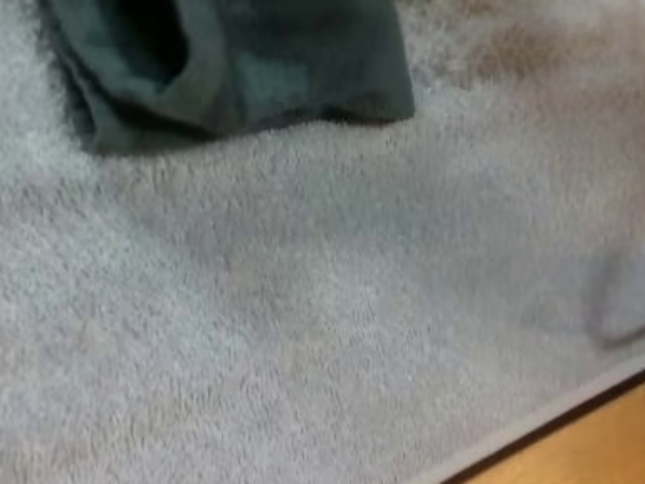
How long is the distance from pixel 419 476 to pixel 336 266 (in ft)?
0.27

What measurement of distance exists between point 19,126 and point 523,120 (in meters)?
0.23

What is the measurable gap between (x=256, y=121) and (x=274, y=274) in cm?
5.6

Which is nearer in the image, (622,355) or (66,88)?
(66,88)

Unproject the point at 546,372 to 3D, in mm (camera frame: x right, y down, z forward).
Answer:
(94, 55, 429)

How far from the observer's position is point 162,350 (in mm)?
329

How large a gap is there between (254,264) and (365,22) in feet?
0.33

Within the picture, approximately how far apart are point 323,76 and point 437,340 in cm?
11.1

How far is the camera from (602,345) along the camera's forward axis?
453 millimetres

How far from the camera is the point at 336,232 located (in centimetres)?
38.2

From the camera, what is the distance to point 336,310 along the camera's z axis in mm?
374

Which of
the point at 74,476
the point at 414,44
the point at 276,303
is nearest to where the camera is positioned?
the point at 74,476

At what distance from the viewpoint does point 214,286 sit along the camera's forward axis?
1.135 feet

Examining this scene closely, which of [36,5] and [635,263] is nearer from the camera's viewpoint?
[36,5]

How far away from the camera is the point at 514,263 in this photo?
433 mm

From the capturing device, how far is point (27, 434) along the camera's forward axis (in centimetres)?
29.8

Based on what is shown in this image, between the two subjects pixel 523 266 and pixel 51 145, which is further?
pixel 523 266

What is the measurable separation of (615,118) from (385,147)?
0.485 ft

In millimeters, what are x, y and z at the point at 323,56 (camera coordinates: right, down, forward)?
(0, -69, 379)

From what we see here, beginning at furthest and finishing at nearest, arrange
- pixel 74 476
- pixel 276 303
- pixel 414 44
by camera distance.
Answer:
pixel 414 44, pixel 276 303, pixel 74 476

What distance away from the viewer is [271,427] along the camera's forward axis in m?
0.35

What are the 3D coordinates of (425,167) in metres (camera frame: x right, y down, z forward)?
(0.042, -0.030, 0.416)

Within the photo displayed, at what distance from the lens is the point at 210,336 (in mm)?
341
